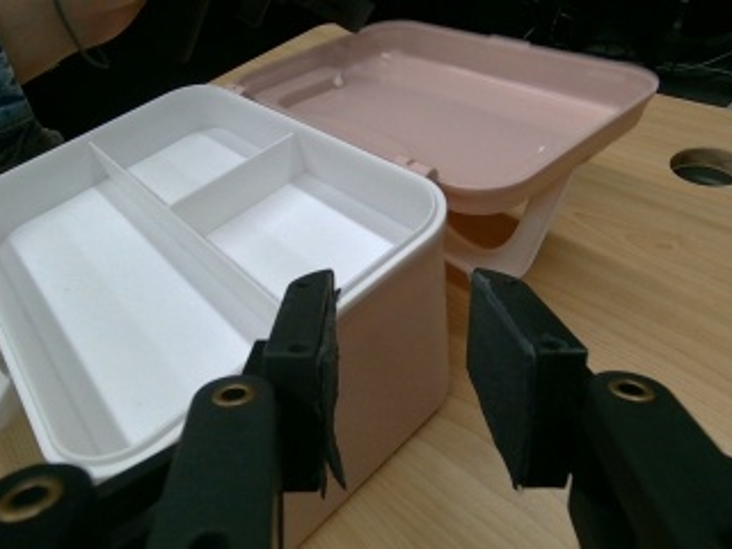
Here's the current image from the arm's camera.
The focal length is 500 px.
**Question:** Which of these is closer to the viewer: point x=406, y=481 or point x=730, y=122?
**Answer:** Closer: point x=406, y=481

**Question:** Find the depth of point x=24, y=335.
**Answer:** The camera is 19.1 centimetres from point x=24, y=335.

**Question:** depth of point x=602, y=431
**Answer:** It's roughly 6.3 centimetres from the lens.

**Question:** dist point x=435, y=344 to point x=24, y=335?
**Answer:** I get 17.0 centimetres.

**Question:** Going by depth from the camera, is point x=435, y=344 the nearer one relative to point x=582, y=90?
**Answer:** yep

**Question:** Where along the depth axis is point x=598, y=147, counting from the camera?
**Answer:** Somewhere near 25.9 centimetres.

